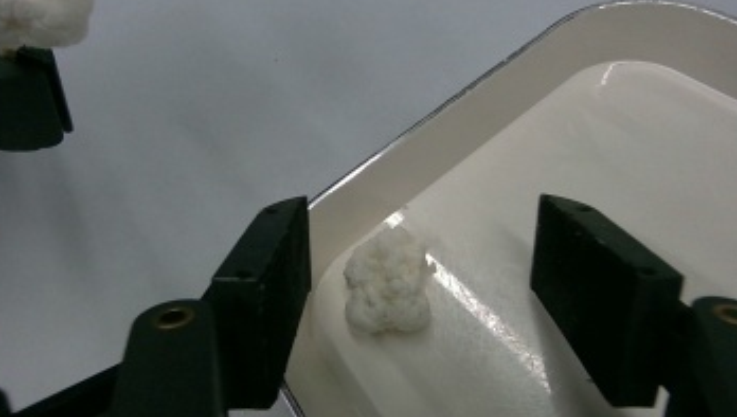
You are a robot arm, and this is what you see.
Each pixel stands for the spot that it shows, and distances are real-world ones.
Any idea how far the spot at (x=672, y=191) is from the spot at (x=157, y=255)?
About 15.0cm.
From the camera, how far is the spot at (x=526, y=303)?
Somewhere near 11.0cm.
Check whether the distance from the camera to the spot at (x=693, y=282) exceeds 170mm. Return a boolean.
false
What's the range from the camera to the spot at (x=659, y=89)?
Its depth is about 13.4cm.
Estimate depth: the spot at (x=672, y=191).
11.7cm from the camera.
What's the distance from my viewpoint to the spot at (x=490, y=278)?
11.6cm or so.
